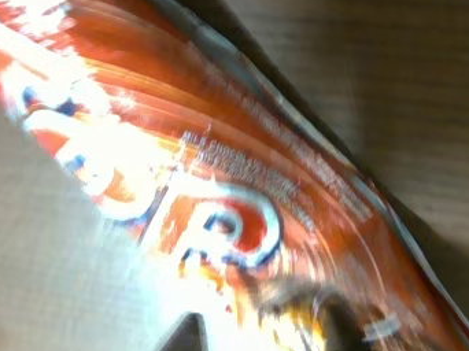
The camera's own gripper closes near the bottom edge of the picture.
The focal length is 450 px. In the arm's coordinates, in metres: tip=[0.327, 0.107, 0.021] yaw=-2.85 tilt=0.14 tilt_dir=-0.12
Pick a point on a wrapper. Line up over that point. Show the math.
Wrapper: at (229, 200)
Going straight down, the gripper lands at: (263, 288)
Error right in the picture ≈ -0.008 m
Error up in the picture ≈ 0.024 m
Picture right, in the arm's axes = (cos(yaw), sin(yaw)) = (cos(-2.85), sin(-2.85)) = (-0.958, -0.287)
Picture up, in the arm's axes = (-sin(yaw), cos(yaw)) = (0.287, -0.958)
Move = error right * picture right + error up * picture up = -0.008 * (-0.958, -0.287) + 0.024 * (0.287, -0.958) = (0.015, -0.021) m
New position = tip + move = (0.327, 0.107) + (0.015, -0.021) = (0.342, 0.086) m
Length of the move = sqrt(0.015^2 + (-0.021)^2) = 0.026 m
Already lined up (within 0.02 m)? 0.026 >= 0.02, so no
